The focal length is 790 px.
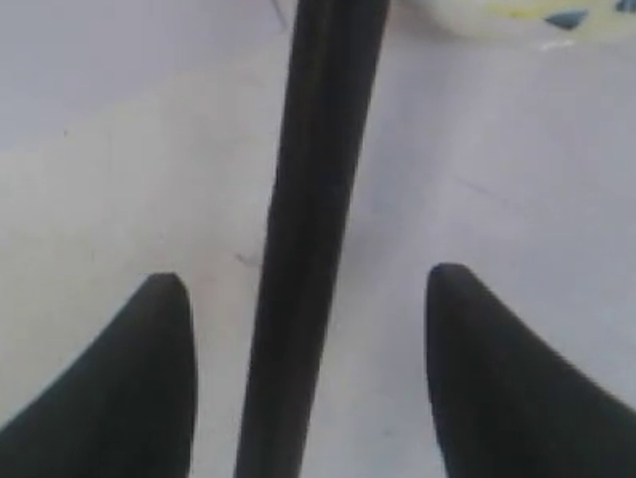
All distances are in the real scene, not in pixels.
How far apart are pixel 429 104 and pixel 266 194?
0.102 feet

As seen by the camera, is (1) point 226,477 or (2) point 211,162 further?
(1) point 226,477

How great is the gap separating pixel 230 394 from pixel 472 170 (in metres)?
0.062

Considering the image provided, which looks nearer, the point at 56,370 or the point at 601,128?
the point at 601,128

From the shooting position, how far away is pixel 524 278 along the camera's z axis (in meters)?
0.136

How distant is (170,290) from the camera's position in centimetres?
11.2

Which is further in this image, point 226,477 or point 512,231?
point 226,477

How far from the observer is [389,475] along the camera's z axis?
0.157 metres

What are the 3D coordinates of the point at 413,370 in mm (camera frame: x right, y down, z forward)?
(17, 23, 146)

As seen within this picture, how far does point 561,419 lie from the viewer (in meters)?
0.079

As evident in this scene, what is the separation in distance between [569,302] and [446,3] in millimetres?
58

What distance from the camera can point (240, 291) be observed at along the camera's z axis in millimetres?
142

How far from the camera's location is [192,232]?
0.137 meters

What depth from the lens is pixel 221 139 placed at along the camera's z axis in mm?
129

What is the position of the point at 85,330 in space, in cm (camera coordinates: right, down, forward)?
(-4.4, 1.7, 14.9)

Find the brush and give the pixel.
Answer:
(326, 135)

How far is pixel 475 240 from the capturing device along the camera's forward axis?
0.133m

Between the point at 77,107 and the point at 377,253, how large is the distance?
0.056 m
